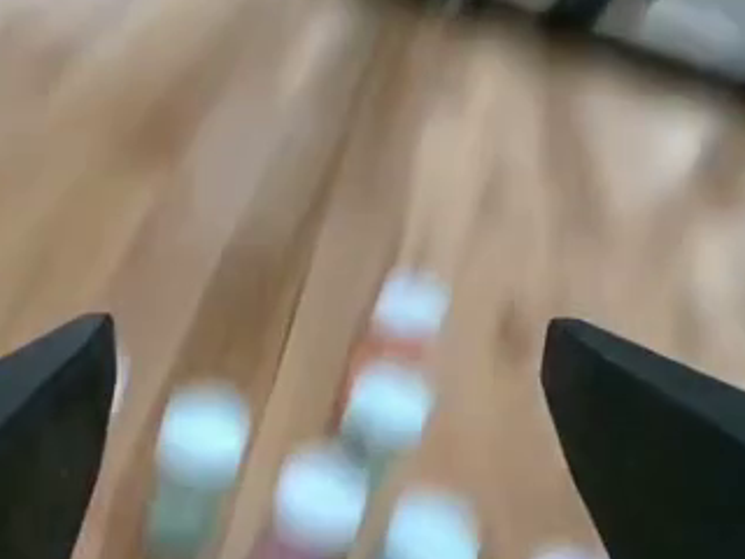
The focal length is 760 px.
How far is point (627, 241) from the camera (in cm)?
47.7
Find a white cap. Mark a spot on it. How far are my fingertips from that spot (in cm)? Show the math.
Where the fingertips would meet: at (347, 354), depth ≈ 11.0 cm
White cap: at (322, 483), depth ≈ 22.3 cm
Ahead = object depth - fingertip depth = 22.3 - 11.0 = 11.3 cm
Right of the fingertips ≈ 0.3 cm
Down from the fingertips ≈ 5.8 cm
Straight-line distance = √(ahead² + right² + down²) = √(11.3² + 0.3² + 5.8²) = 12.7 cm
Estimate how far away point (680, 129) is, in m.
0.626
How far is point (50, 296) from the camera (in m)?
0.327
